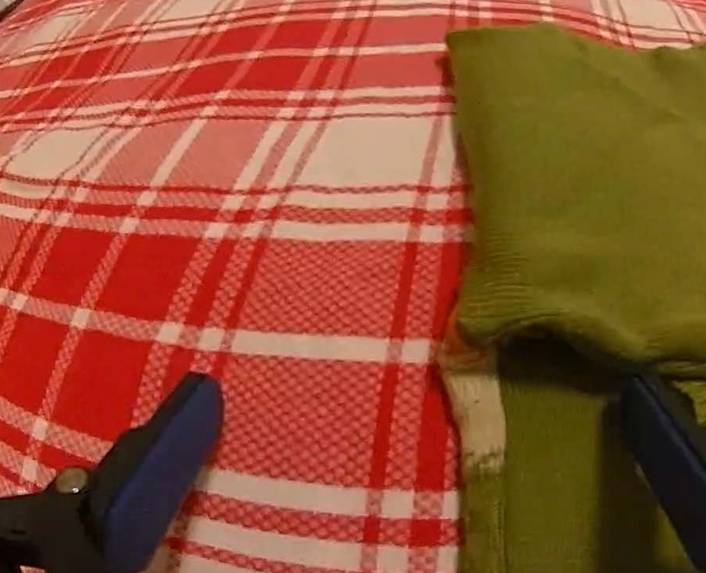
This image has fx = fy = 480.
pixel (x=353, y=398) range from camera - 11.9 centimeters
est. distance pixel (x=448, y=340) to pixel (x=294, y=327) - 4.2 centimeters
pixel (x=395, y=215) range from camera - 15.1 centimeters
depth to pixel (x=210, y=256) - 15.2 centimeters
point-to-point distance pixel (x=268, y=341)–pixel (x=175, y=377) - 2.9 centimeters
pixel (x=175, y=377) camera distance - 12.8 centimeters
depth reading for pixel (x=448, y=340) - 11.7 centimeters
